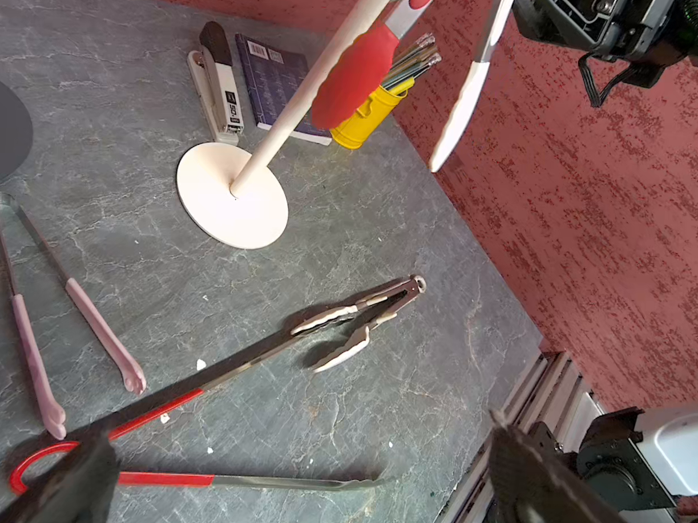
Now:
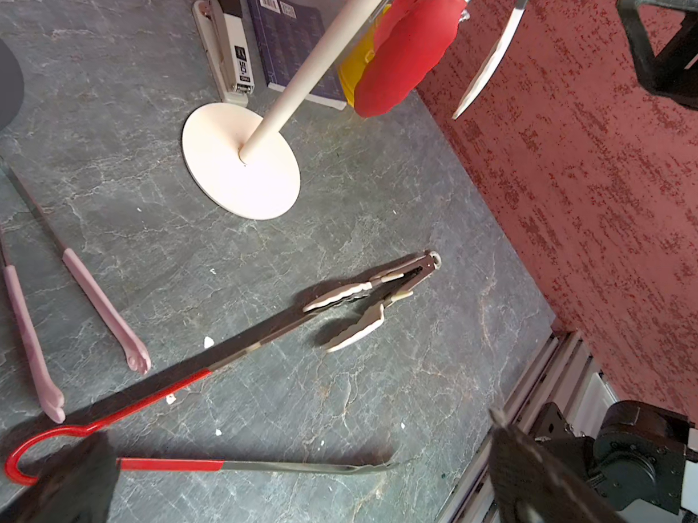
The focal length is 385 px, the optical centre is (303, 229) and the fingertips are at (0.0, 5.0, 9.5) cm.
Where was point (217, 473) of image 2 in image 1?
[209, 489]
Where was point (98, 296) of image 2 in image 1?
[98, 322]
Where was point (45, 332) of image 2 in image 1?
[48, 355]
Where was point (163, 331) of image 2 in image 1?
[158, 354]
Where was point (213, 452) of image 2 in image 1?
[205, 469]
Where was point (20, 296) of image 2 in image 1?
[27, 323]
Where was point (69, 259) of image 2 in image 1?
[71, 288]
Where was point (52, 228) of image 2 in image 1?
[57, 260]
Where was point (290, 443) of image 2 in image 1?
[279, 461]
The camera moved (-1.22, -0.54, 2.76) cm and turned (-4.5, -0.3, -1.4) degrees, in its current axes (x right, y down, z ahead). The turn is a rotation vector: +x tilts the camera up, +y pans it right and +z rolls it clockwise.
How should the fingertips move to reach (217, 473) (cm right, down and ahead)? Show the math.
In image 1: (209, 489)
Lens distortion: small
Without the rotation = (209, 489) rotated by (4.5, 0.3, 1.4) degrees = (210, 445)
Parallax in y = 445 - 473 = -28 px
Pixels from centre = 445 - 229 = 216 px
Depth = (focal length * move down - pixels from centre * move ahead) / parallax = (385 * (-0.54) - 216 * 2.76) / (-28) = (-207.9 - 596.16) / (-28) = -804.06 / (-28) = 28.7 cm
Right of the camera: about -6.4 cm
Down from the camera: about 17.0 cm
From the fingertips = (right, down, depth) - fingertips = (-6.4, 17.0, 28.7) - (0.0, 5.0, 9.5) = (-6.4, 12.0, 19.2) cm
If I closed now, would that point be between the fingertips? no
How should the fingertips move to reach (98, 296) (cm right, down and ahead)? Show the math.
In image 1: (98, 322)
Lens distortion: small, but non-square pixels can throw off triangulation
Estimated depth: about 27.3 cm
Right of the camera: about -14.5 cm
Down from the camera: about 4.4 cm
From the fingertips = (right, down, depth) - fingertips = (-14.5, 4.4, 27.3) - (0.0, 5.0, 9.5) = (-14.5, -0.6, 17.8) cm
If I closed now, would that point be between the fingertips? no
